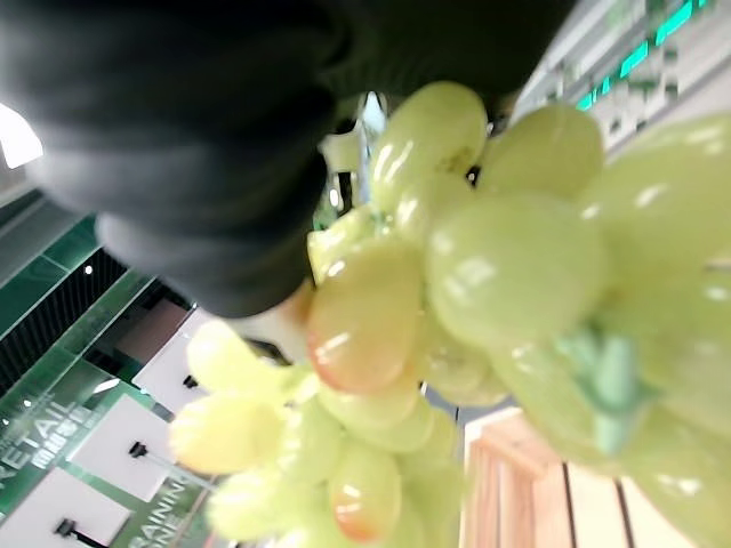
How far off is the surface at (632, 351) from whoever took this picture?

about 6.2 cm

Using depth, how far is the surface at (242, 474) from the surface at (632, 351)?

about 10.5 cm

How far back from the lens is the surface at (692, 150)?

about 6.2 cm

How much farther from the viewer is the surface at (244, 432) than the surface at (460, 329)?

about 2.9 cm

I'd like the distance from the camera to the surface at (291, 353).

about 8.9 cm

